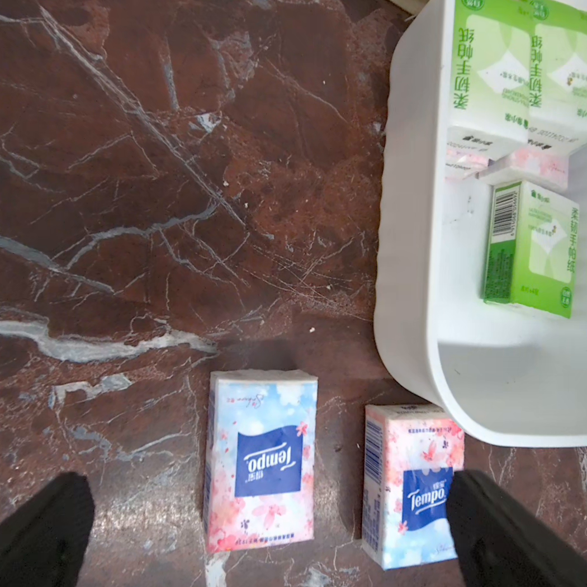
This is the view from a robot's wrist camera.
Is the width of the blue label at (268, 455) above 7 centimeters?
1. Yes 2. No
2

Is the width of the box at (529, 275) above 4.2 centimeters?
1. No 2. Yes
2

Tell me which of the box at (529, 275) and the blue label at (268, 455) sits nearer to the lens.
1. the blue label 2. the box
1

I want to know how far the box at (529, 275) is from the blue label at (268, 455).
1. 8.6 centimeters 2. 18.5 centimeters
2

